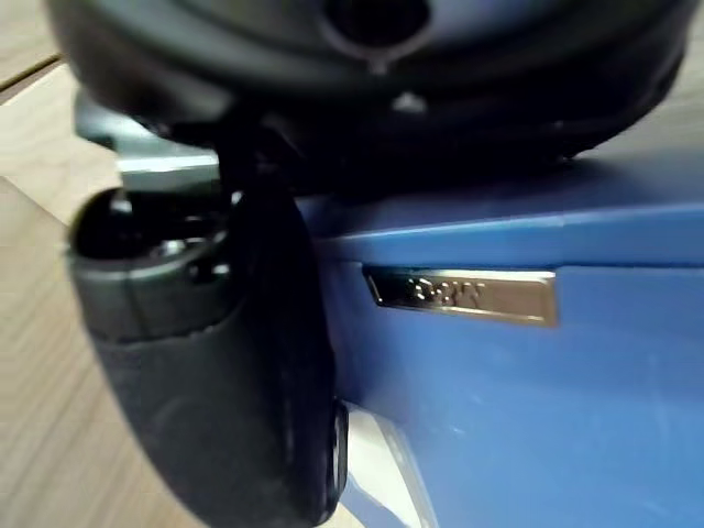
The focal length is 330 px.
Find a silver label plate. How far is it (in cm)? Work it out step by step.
Pixel: (462, 295)
Endpoints: (371, 294), (554, 298)
Span in the image = √((554 - 371)² + (298 - 294)²) = 183 px
True span ≈ 3.6 cm
Distance = focal length · true span / span in the image = 330 · 3.6 / 183 = 6.5 cm
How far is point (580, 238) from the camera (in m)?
0.052
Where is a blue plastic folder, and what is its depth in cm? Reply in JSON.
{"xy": [494, 418], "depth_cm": 8.2}
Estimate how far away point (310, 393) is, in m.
0.071
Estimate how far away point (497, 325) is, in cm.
6.7
